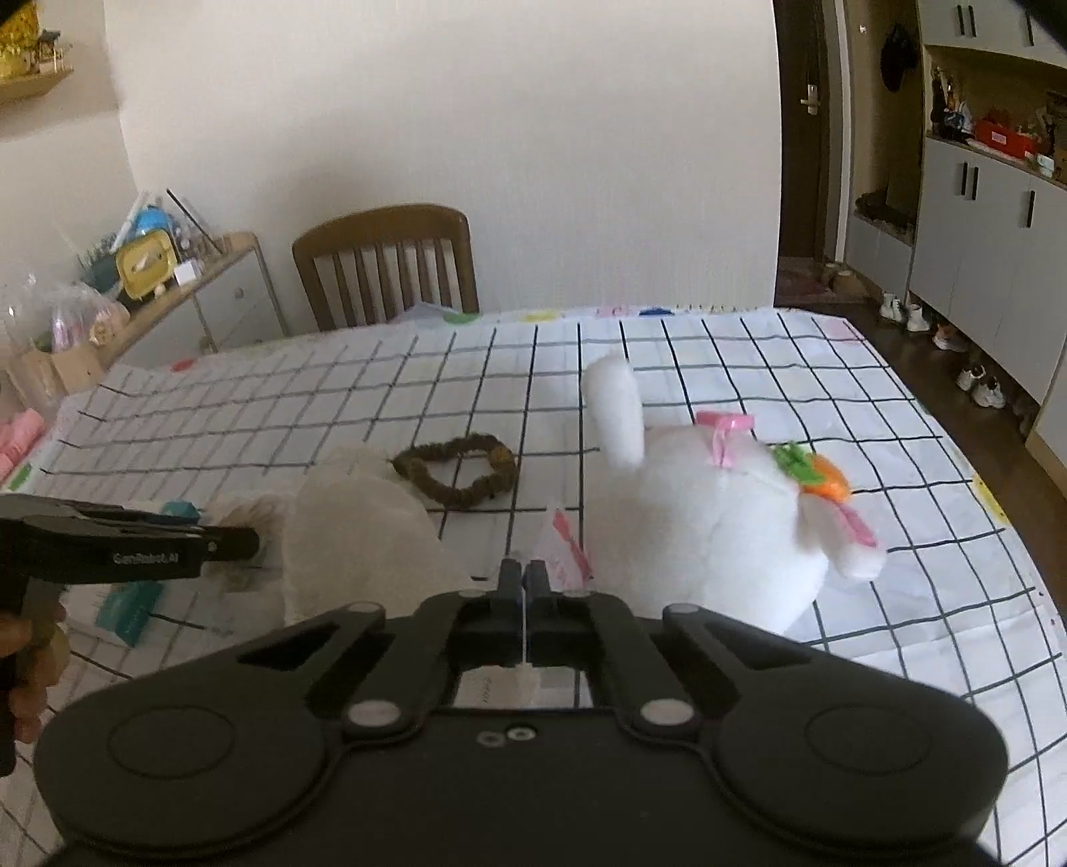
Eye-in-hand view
Input: If the picture were rotated 90 degrees to the right, would the brown scrunchie sit above or below the white plush rabbit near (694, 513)?
Output: Above
Input: A shout from the camera bounces off each object. Which of the brown scrunchie or the white plush rabbit sends its echo back quicker?
Output: The white plush rabbit
Input: Which sideways nudge to the white plush rabbit is the risky one with the brown scrunchie nearby, left or right from the camera's view?
Output: Left
Input: Adding atmospheric haze in post, where far objects fade toward gray, which of the brown scrunchie or the white plush rabbit would fade more toward gray?
Output: The brown scrunchie
